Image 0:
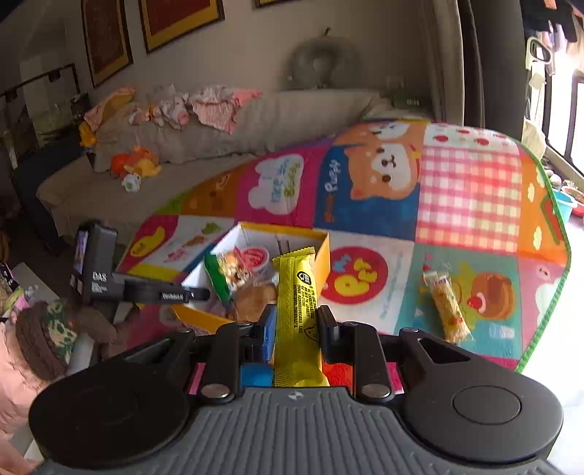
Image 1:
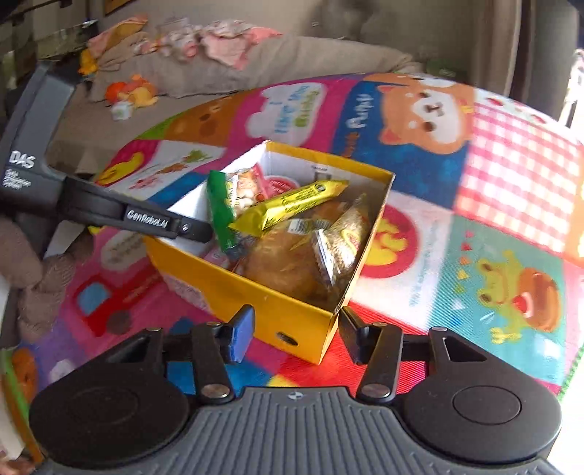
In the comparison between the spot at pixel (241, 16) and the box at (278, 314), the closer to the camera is the box at (278, 314).
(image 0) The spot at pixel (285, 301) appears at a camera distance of 5.1 inches.
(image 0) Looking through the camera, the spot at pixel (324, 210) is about 20.9 inches away.
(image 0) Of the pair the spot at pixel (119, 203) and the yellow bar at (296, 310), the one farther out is the spot at pixel (119, 203).
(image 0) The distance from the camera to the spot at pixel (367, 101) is 37.4 inches.
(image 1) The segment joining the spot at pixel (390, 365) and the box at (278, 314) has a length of 3.6 inches.
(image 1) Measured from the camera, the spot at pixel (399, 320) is 9.1 inches away.
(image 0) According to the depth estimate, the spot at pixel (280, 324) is 4.8 inches from the camera.
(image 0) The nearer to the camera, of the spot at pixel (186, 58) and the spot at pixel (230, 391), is the spot at pixel (230, 391).
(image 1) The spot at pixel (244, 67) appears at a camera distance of 39.2 inches.
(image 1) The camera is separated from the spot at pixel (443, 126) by 12.7 inches.
